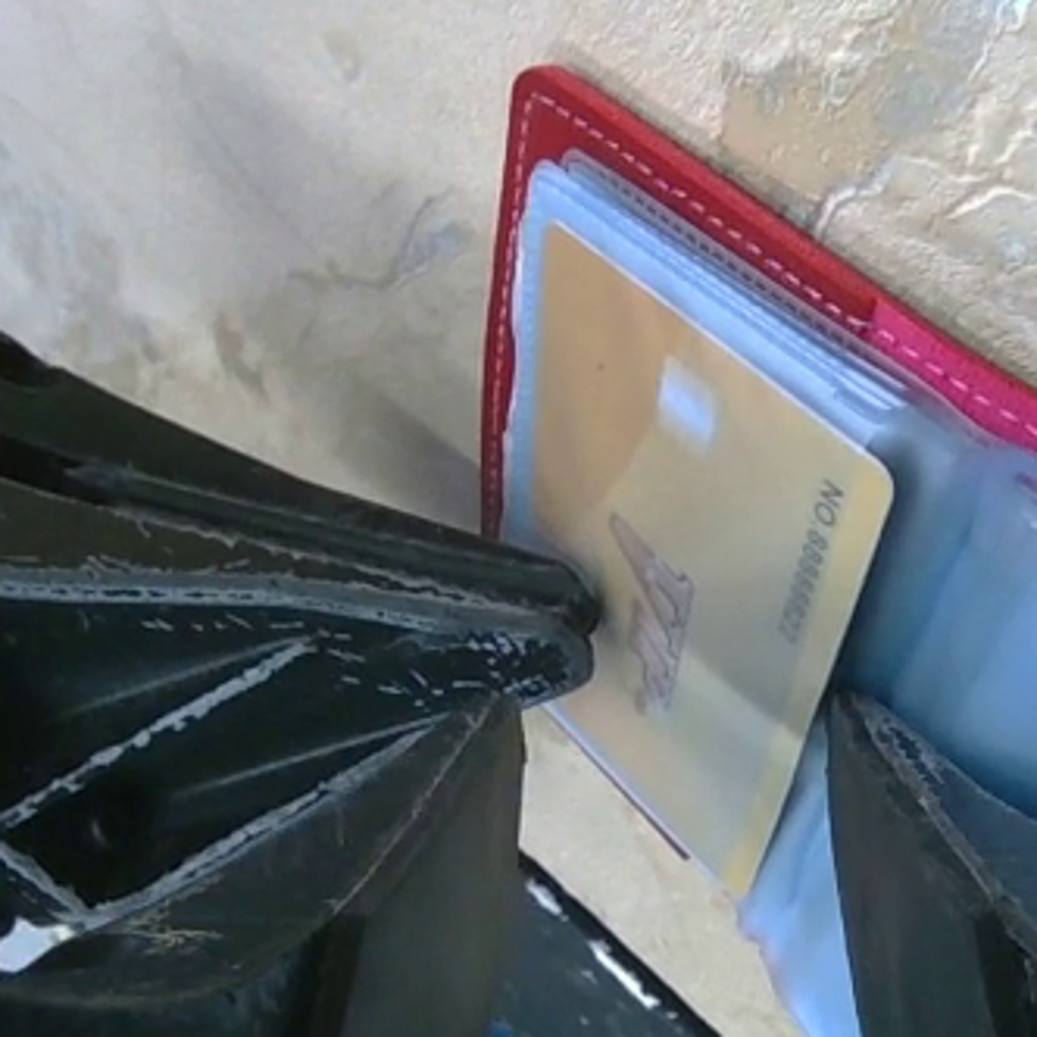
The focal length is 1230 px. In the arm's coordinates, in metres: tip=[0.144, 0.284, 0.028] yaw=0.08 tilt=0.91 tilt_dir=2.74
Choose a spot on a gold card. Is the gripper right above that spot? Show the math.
Gold card: pixel (723, 516)
Where the gripper would land: (733, 689)
Gap right in the image ≈ -0.001 m
Gap up in the image ≈ 0.024 m
Image right, in the arm's axes = (cos(yaw), sin(yaw)) = (cos(0.08), sin(0.08)) = (0.997, 0.080)
Image up, in the arm's axes = (-sin(yaw), cos(yaw)) = (-0.080, 0.997)
Move = gap right × image right + gap up × image up = -0.001 × (0.997, 0.080) + 0.024 × (-0.080, 0.997) = (-0.003, 0.024) m
Target = tip + move = (0.144, 0.284) + (-0.003, 0.024) = (0.141, 0.308) m
Distance to move = √((-0.003)² + 0.024²) = 0.024 m
Lined up (within 0.02 m)? 0.024 ≥ 0.02, so no
